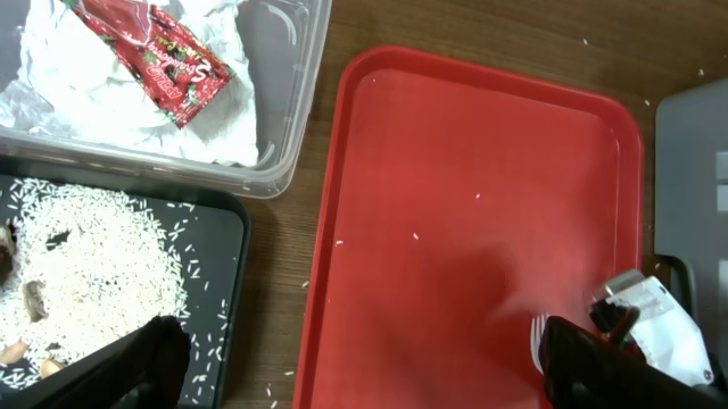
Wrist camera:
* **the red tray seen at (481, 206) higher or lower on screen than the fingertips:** Higher.
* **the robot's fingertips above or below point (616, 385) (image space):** Above.
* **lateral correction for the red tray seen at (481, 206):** Right.
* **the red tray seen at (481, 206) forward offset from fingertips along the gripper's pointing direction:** 22.6 centimetres.
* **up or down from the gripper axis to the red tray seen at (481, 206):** Down.
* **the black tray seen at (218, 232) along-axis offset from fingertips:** 17.6 centimetres.
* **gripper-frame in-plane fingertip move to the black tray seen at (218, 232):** 11.3 centimetres to the left; 7.2 centimetres down.
